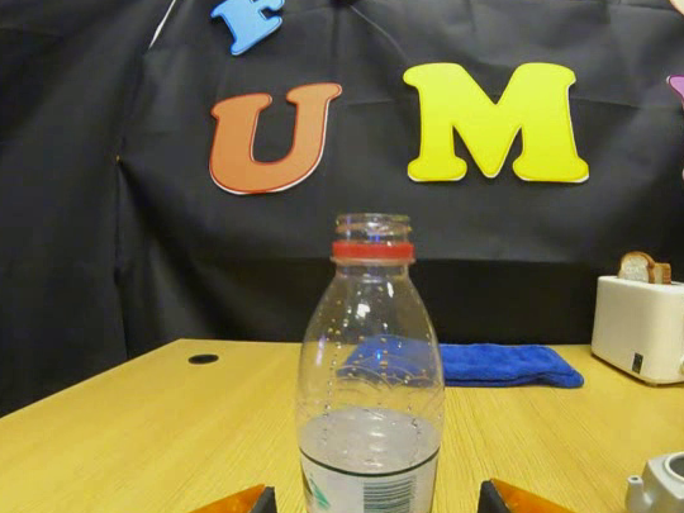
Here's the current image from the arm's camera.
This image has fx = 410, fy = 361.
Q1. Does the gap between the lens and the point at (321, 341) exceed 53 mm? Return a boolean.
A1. True

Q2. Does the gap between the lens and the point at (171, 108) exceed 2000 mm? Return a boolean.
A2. False

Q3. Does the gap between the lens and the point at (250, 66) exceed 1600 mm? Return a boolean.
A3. False

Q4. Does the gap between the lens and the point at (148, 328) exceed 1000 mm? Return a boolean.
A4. False

